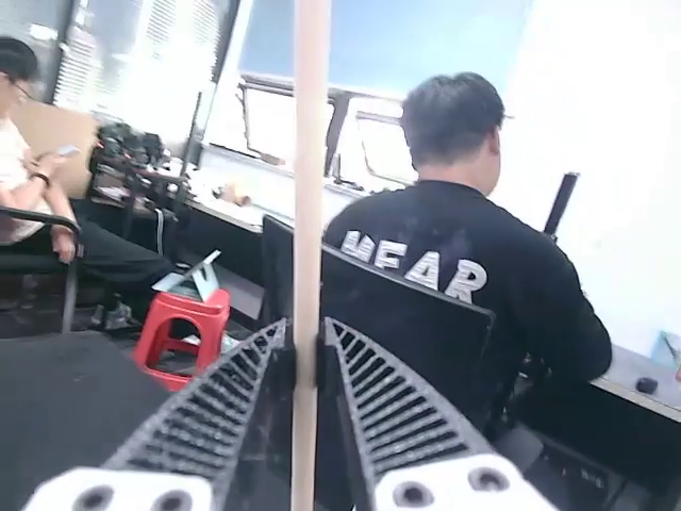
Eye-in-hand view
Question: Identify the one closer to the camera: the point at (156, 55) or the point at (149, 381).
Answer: the point at (149, 381)

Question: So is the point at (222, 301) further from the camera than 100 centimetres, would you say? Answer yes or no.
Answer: yes

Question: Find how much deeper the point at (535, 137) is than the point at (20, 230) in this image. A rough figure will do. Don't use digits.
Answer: thirty-eight centimetres

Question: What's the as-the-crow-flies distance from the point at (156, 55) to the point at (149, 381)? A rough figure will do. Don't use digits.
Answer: two hundred twenty-two centimetres

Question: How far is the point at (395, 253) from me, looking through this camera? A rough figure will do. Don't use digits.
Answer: seventy-eight centimetres

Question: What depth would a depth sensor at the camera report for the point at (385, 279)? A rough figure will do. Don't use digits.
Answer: sixty-nine centimetres

